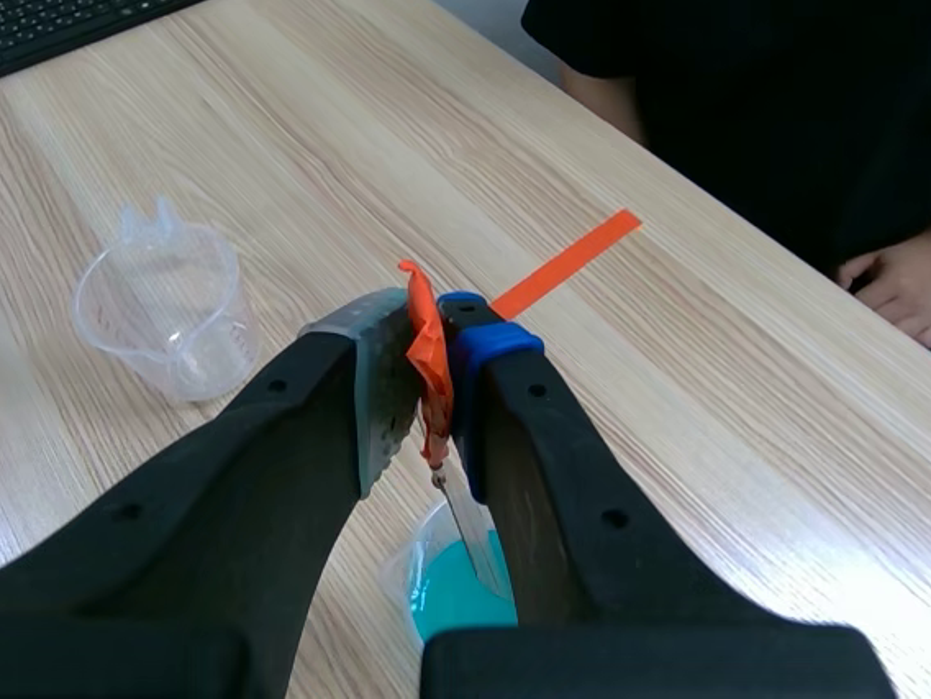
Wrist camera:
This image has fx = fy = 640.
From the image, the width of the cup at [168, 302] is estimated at 11.4 cm.
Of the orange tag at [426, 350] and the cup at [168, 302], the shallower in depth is the orange tag.
